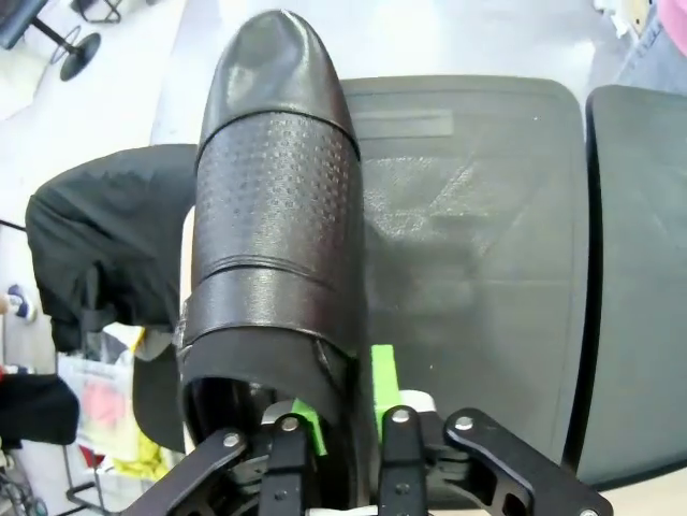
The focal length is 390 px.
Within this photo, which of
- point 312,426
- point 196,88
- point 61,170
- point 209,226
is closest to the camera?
point 312,426

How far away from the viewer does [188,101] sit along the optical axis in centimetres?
149.2

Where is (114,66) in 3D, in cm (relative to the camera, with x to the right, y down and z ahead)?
(-126.5, -107.9, 167.1)

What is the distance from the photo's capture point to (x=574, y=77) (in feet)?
3.689

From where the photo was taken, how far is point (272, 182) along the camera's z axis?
0.449 ft

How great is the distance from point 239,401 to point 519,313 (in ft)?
0.470

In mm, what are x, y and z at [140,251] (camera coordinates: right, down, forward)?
(-351, -22, 603)

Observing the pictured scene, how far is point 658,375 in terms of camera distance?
0.580 feet

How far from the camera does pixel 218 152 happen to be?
155mm

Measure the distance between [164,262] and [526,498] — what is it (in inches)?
24.98

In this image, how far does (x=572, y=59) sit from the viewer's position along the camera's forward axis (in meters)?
1.133

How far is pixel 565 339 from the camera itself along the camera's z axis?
186 mm

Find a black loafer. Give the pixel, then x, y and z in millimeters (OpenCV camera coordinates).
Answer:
(279, 204), at (-23, -20, 132)

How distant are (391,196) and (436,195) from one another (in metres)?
0.023

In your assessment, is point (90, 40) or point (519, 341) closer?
point (519, 341)

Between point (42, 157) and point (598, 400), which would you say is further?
point (42, 157)

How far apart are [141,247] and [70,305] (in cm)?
26.1

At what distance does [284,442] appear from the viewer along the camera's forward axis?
9.6cm
